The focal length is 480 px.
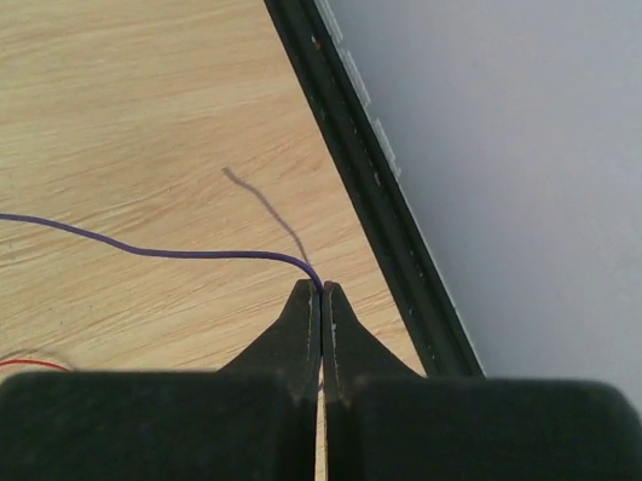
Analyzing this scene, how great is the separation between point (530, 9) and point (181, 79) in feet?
0.73

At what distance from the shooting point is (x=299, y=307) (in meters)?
0.12

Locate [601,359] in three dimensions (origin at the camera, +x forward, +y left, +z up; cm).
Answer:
(29.8, -18.0, -7.7)

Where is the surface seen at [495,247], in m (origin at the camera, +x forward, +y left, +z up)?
(0.345, -0.128, -0.005)

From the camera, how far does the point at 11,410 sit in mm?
33

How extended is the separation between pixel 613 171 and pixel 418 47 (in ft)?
0.53

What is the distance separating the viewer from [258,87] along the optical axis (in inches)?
13.50

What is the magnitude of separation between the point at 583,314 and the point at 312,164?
0.21m

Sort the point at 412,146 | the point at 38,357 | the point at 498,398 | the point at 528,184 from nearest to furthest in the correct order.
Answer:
the point at 498,398 → the point at 38,357 → the point at 528,184 → the point at 412,146

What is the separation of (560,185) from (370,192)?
138 millimetres

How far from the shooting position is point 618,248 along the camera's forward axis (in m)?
0.26

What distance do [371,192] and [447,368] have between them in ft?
0.48

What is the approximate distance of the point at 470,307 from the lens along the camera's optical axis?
0.39m

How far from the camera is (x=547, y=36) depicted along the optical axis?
24.8 cm

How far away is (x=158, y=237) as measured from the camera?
0.30m

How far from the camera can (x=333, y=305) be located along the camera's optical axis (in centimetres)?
11.8

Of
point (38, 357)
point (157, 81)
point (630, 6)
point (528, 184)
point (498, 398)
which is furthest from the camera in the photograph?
point (157, 81)

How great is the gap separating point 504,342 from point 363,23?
0.28 metres

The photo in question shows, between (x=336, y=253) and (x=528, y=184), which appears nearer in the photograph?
(x=528, y=184)

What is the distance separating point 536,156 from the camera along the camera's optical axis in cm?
28.4

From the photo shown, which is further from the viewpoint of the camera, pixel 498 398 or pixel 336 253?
pixel 336 253

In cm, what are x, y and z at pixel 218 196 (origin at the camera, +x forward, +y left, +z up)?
(31.8, 6.8, 2.9)

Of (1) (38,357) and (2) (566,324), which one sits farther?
(2) (566,324)
